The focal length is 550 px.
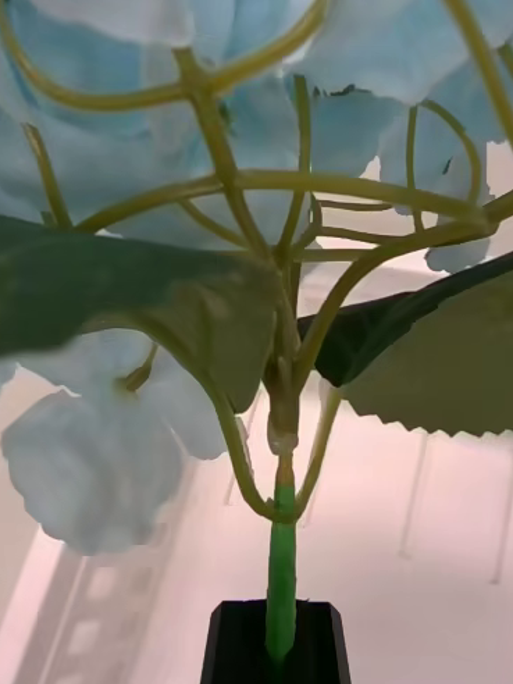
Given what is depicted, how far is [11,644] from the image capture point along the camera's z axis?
0.230 meters

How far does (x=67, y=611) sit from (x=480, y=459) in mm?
229

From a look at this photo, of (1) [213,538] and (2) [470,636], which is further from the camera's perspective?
(1) [213,538]

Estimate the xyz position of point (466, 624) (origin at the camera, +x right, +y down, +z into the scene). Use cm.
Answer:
(11.1, 14.9, 28.0)

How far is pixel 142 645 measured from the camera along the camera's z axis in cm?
31.3

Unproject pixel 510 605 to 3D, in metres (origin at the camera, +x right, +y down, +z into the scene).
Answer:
(0.134, 0.139, 0.278)

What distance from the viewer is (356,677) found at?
28.4 cm

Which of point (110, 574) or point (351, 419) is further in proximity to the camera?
point (351, 419)

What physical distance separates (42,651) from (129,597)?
64 millimetres

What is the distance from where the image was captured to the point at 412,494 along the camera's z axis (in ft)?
1.011

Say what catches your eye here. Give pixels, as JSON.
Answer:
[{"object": "blue hydrangea", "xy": [225, 82]}]

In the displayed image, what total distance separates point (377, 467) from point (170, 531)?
0.128 meters

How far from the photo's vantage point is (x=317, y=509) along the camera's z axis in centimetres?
31.7

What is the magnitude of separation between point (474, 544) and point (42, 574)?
0.219 meters

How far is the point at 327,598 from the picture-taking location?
11.79 inches

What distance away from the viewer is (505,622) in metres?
0.276

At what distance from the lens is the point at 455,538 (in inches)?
11.61
